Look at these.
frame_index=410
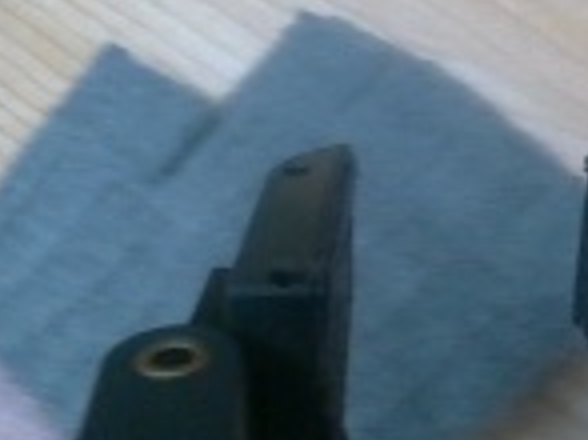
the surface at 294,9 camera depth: 214 millimeters
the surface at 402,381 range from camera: 162 millimeters
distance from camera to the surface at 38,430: 179 millimeters
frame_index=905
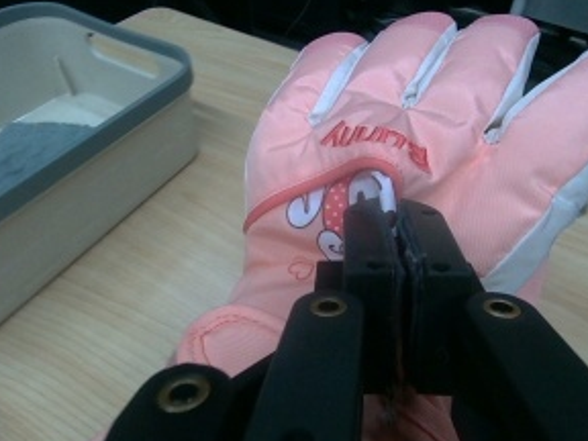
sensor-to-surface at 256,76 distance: 491 millimeters
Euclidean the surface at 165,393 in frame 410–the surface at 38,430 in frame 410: 120 millimeters
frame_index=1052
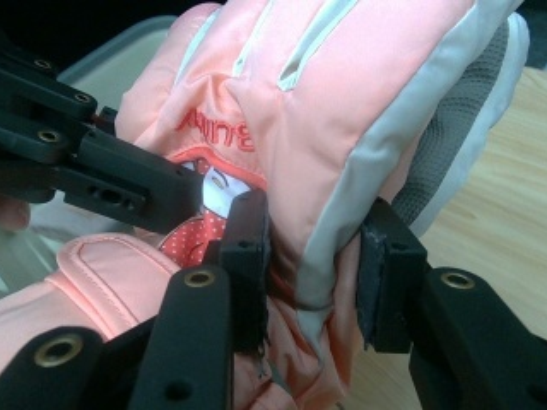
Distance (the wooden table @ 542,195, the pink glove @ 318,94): 274 millimeters
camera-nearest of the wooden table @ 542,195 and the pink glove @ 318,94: the pink glove
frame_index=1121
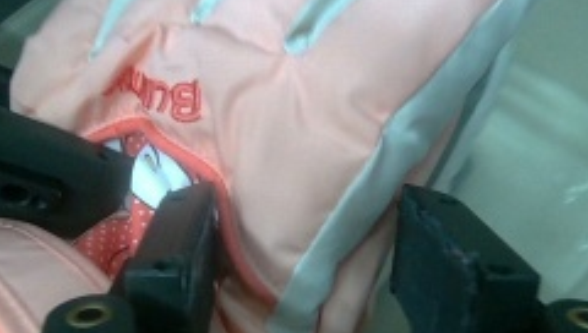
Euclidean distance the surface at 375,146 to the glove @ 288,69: 21 millimeters
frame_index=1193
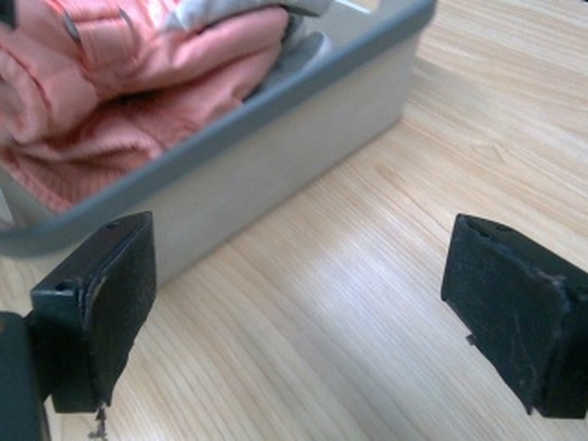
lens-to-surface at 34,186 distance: 182 millimeters
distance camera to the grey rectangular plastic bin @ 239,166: 195 millimeters
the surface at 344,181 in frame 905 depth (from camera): 126 millimeters
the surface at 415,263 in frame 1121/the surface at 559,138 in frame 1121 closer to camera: the surface at 415,263 in frame 1121
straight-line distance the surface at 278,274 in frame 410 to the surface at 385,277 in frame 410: 94 millimeters
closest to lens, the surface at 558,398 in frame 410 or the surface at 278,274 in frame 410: the surface at 278,274 in frame 410
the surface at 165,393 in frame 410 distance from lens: 69 millimeters
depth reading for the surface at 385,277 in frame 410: 171 millimeters
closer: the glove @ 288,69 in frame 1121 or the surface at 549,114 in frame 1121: the glove @ 288,69 in frame 1121
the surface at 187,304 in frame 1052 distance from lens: 60 millimeters
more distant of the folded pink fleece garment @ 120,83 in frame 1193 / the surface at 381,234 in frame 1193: the surface at 381,234 in frame 1193
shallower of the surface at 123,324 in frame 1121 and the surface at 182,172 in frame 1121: the surface at 123,324 in frame 1121
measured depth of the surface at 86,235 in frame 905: 330 millimeters
